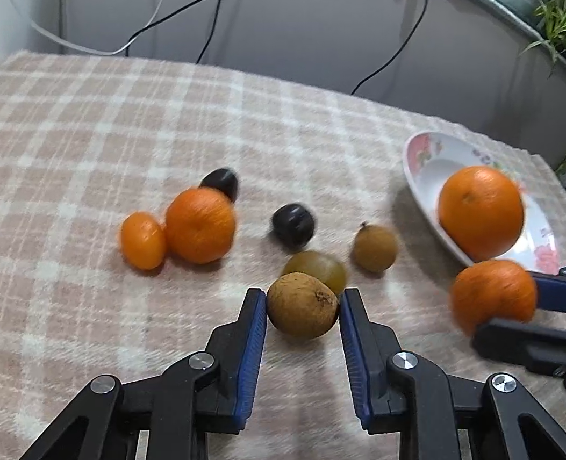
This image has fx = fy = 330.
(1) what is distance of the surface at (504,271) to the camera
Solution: About 10.6 cm.
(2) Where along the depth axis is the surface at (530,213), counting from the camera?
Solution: About 25.9 cm.
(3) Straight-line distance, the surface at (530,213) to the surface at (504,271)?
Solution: About 22.2 cm.
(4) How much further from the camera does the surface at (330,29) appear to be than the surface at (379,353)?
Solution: About 33.1 cm.
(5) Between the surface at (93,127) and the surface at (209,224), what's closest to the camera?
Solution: The surface at (209,224).
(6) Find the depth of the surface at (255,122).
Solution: About 25.4 cm.
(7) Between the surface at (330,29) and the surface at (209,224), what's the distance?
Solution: About 40.4 cm.
